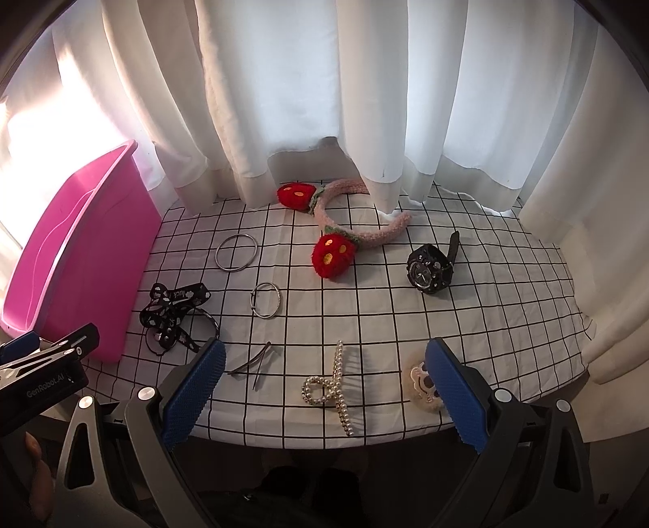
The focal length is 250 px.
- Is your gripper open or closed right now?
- It is open, with a wide gap between the two blue-padded jaws.
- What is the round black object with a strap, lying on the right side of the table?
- It is a black wristwatch.
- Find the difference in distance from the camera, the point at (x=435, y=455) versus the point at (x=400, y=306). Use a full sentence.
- The depth of the point at (x=435, y=455) exceeds that of the point at (x=400, y=306) by 44.2 centimetres.
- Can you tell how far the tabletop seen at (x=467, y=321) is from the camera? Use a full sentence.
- The camera depth at the tabletop seen at (x=467, y=321) is 31.5 centimetres.
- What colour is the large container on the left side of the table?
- Bright pink
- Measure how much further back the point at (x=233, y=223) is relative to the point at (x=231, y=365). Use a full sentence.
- Relative to the camera, the point at (x=233, y=223) is deeper than the point at (x=231, y=365) by 12.1 centimetres.
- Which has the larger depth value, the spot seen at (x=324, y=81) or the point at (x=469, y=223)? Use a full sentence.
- Between the spot seen at (x=324, y=81) and the point at (x=469, y=223), the object deeper in the scene is the point at (x=469, y=223).
